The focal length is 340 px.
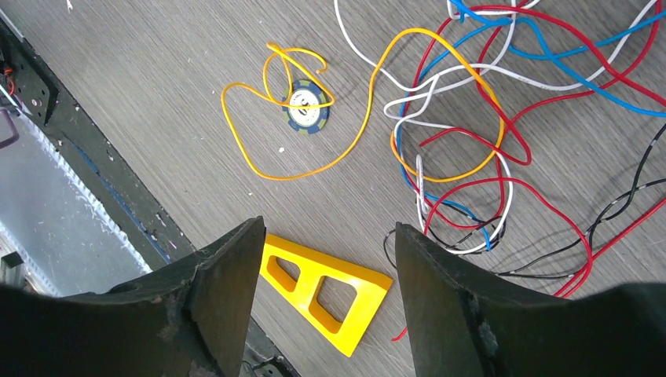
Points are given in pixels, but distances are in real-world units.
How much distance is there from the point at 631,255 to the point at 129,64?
0.426 m

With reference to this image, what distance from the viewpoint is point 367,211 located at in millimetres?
264

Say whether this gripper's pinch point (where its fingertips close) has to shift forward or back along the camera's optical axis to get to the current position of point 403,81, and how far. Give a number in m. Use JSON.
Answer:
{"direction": "forward", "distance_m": 0.066}

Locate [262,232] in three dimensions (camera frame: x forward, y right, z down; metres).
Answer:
(0.152, -0.032, 0.019)

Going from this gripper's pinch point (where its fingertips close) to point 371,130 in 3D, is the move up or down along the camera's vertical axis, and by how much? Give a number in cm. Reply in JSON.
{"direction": "up", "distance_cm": 5.8}

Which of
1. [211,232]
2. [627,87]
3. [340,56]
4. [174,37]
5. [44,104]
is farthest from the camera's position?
[44,104]

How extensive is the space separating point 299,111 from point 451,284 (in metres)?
0.201

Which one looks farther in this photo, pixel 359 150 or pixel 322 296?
pixel 322 296

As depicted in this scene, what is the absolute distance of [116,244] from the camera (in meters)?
0.475

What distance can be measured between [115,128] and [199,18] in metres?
0.191

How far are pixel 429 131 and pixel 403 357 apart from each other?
0.207 m

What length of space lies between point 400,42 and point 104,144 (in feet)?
1.220

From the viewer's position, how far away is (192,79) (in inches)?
11.77

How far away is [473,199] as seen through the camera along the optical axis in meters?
0.222

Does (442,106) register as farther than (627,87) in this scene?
Yes

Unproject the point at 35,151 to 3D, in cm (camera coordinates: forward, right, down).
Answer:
(48.6, -43.2, -5.4)

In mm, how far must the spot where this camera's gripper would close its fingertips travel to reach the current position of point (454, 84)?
114

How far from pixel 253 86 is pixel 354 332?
225 millimetres

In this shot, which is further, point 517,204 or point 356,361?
point 356,361

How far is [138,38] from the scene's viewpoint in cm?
31.1

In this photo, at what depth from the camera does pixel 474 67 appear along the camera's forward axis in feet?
0.627

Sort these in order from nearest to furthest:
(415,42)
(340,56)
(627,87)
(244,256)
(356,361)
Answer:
(244,256)
(627,87)
(415,42)
(340,56)
(356,361)

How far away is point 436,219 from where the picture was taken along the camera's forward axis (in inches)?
9.43

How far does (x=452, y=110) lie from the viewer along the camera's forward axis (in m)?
0.208

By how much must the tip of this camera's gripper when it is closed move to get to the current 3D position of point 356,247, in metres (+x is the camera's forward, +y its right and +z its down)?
(0.132, 0.021, 0.031)

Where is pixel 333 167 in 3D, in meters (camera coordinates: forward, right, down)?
(0.264, -0.001, -0.017)

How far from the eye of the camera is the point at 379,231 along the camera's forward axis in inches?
10.44
